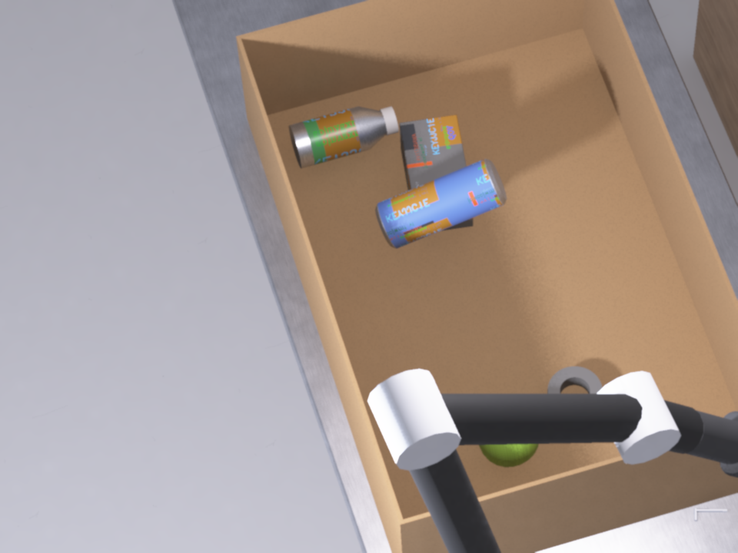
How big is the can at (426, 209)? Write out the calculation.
Actual size ≈ 13.8 cm
Opposite edges: (380, 228), (500, 179)
Size in the image = √((500 − 380)² + (228 − 179)²) = 130 px
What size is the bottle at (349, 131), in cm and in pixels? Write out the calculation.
Actual size ≈ 12.0 cm
Opposite edges: (293, 147), (396, 118)
Size in the image = √((396 − 293)² + (147 − 118)²) = 107 px
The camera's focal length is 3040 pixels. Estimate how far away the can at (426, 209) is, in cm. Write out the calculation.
Depth = focal length × actual size / size in the image = 3040 × 13.8 / 130 = 322.7 cm
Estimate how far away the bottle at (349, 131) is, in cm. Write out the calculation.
Depth = focal length × actual size / size in the image = 3040 × 12.0 / 107 = 340.9 cm
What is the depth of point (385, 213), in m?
3.241
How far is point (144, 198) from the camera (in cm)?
432.0
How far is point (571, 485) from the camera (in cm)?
303.1
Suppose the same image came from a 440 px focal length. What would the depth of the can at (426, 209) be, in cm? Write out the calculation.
Depth = focal length × actual size / size in the image = 440 × 13.8 / 130 = 46.7 cm
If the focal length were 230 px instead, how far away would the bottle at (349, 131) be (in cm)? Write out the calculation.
Depth = focal length × actual size / size in the image = 230 × 12.0 / 107 = 25.8 cm
